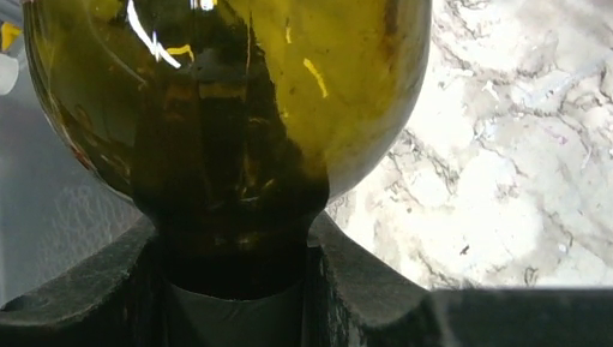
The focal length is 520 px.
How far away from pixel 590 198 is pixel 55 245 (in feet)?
2.00

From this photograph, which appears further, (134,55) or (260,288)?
(260,288)

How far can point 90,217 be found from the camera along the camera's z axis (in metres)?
0.65

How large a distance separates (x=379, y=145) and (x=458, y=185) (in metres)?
0.34

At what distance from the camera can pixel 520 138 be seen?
406 millimetres

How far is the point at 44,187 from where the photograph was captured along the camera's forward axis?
2.344 feet

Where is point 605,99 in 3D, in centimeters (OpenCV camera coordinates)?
(21.1, -5.4, 38.3)

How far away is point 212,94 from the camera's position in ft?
0.27

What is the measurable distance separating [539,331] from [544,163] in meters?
0.39

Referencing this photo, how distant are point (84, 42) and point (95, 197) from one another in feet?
2.04

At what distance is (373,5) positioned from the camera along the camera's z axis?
0.09 meters

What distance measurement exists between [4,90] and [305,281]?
897 millimetres

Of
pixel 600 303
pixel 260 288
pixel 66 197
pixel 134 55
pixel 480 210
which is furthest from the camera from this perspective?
pixel 66 197

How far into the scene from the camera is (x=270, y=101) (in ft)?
0.27

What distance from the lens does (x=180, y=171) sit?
0.09m

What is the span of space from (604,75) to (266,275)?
1.216ft

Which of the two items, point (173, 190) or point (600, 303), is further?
point (173, 190)

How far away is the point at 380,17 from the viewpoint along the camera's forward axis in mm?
87

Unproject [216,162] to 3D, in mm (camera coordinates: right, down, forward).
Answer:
(-15, -2, 86)

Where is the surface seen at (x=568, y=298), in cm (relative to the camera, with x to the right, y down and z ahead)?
(1.7, 0.8, 3.6)

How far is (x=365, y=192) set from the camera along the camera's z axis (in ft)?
1.51

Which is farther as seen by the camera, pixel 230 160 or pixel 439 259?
pixel 439 259

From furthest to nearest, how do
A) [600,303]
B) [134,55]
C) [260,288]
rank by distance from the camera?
[260,288]
[134,55]
[600,303]
